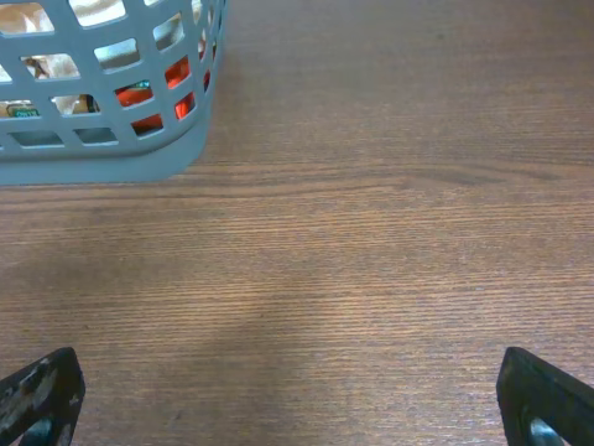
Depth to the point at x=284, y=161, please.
276 millimetres
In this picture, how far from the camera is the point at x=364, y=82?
324 millimetres
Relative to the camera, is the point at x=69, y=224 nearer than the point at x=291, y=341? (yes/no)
No
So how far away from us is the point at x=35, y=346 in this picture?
206 millimetres
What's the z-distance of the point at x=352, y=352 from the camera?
199 millimetres
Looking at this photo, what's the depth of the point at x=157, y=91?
212 millimetres
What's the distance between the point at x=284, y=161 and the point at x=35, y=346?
180 millimetres
